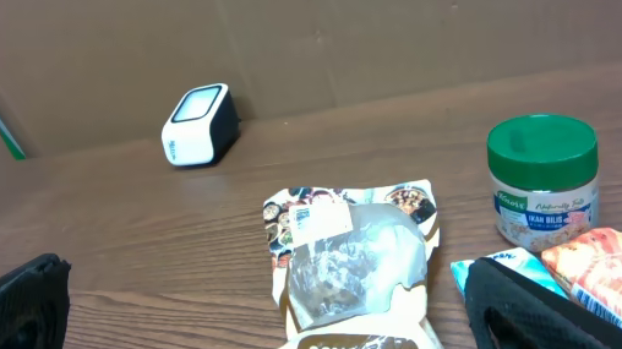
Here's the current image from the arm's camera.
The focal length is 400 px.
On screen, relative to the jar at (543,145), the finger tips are lower.
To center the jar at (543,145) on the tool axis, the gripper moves 7 inches to the right and 2 inches down.
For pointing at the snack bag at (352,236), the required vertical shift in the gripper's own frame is down.
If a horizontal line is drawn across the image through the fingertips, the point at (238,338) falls below it.
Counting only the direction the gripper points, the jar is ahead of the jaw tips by 7 inches.
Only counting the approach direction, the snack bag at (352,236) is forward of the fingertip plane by 6 inches.
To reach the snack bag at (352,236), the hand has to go right.
